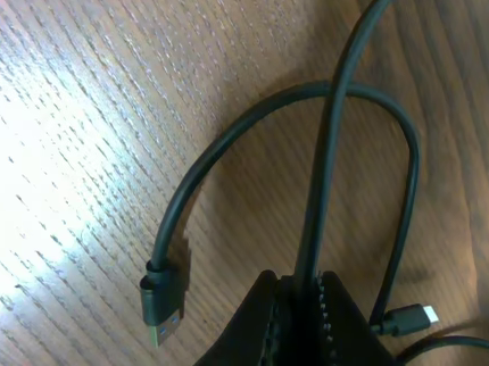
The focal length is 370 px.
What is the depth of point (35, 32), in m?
0.110
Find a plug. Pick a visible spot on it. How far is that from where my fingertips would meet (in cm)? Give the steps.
Where the fingertips would meet: at (295, 292), depth ≈ 9.5 cm
Plug: at (162, 284), depth ≈ 13.4 cm
Forward = object depth - fingertip depth = 13.4 - 9.5 = 3.9 cm
Right of the fingertips ≈ -4.9 cm
Down from the fingertips ≈ 1.1 cm
Distance = sqrt(forward^2 + right^2 + down^2) = sqrt(3.9^2 + (-4.9)^2 + 1.1^2) = 6.4 cm
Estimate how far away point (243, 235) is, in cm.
14.5
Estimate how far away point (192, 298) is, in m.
0.145
